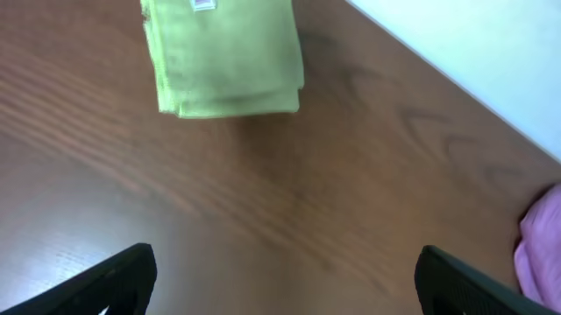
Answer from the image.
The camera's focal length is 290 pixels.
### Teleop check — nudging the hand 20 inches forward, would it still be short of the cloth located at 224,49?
no

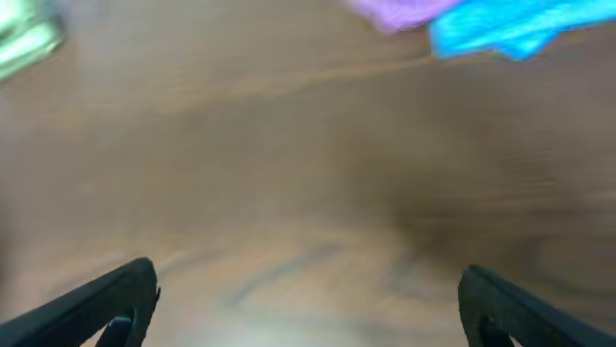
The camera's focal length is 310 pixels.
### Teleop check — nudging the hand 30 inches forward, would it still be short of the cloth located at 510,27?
no

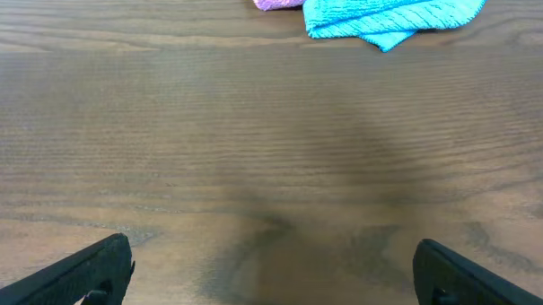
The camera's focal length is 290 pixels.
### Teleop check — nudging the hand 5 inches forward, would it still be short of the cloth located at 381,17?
yes

